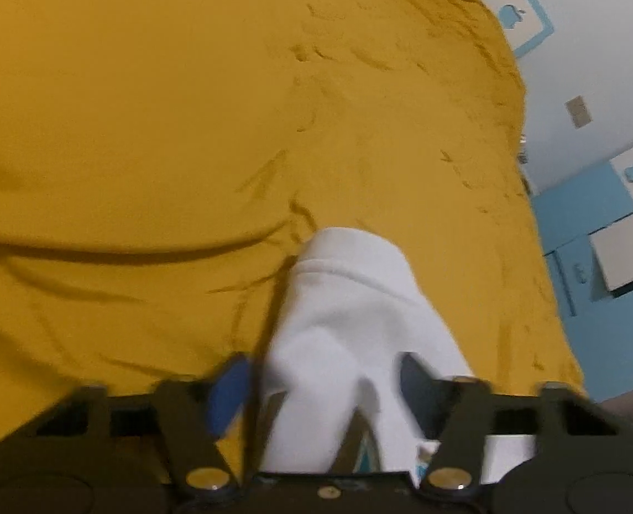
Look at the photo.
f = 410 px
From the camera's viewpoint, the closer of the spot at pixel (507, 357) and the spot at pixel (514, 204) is the spot at pixel (507, 357).
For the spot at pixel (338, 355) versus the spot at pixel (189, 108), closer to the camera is the spot at pixel (338, 355).
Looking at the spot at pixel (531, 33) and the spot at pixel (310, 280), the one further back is the spot at pixel (531, 33).
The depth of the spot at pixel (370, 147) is 31.5 cm.
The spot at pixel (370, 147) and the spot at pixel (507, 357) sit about 22.2 cm from each other.
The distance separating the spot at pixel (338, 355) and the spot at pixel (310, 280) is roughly 3.3 cm.
